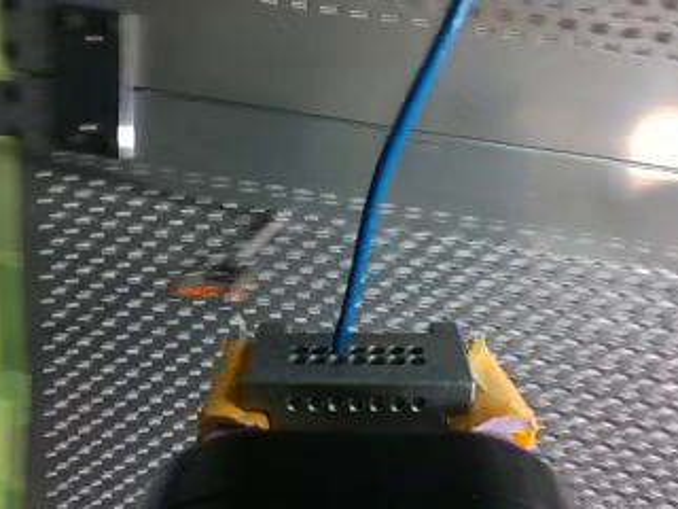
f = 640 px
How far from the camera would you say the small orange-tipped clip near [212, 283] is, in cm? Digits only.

32.1

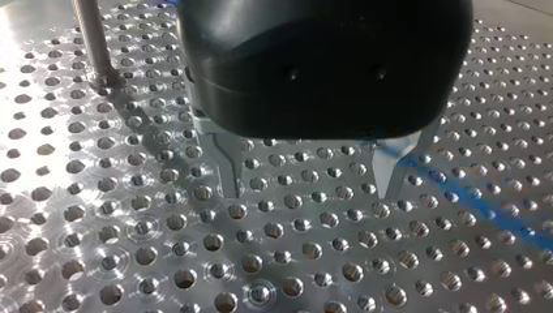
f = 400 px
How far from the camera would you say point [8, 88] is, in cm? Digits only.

22.7

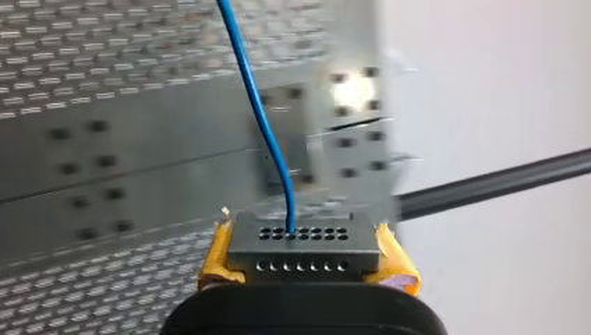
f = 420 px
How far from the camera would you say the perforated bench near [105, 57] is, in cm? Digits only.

34.9

